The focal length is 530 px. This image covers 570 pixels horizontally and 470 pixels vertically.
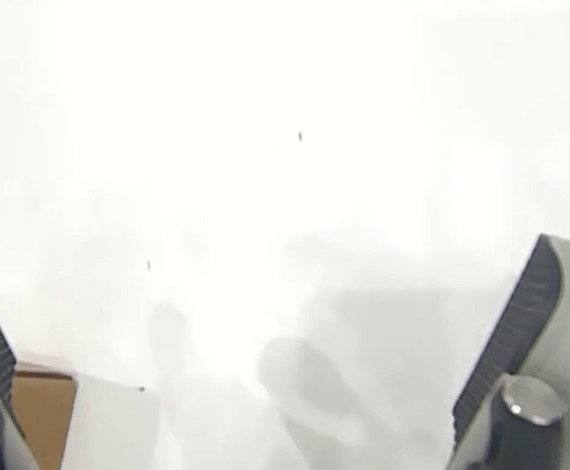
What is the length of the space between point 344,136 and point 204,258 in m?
0.068

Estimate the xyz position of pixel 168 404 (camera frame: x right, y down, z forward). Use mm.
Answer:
(-40, 61, 185)

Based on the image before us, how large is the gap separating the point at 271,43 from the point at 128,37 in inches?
3.13

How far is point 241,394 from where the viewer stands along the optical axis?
0.177 meters

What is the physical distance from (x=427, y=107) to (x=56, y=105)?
0.178 metres

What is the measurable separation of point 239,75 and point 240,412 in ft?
0.438

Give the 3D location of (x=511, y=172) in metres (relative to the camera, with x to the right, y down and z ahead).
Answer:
(0.071, -0.019, 0.171)

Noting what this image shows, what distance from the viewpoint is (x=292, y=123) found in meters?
0.203

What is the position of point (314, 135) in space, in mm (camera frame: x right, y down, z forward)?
(13, -37, 198)

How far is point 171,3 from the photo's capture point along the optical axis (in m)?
0.247

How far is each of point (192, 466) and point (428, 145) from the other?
0.442 ft

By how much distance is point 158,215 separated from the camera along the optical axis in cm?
21.2

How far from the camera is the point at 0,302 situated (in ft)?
0.748

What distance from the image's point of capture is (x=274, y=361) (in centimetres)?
17.7

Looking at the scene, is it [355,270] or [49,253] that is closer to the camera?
[355,270]

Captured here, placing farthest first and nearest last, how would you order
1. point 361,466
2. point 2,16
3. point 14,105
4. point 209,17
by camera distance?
point 2,16 → point 14,105 → point 209,17 → point 361,466

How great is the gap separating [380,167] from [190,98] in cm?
9.0

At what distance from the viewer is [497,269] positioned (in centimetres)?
16.3

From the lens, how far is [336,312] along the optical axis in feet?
0.575

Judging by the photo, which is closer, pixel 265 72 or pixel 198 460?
pixel 198 460

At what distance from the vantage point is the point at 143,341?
0.643ft

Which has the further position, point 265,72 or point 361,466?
point 265,72

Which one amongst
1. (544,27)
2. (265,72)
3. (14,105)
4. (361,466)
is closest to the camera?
(361,466)
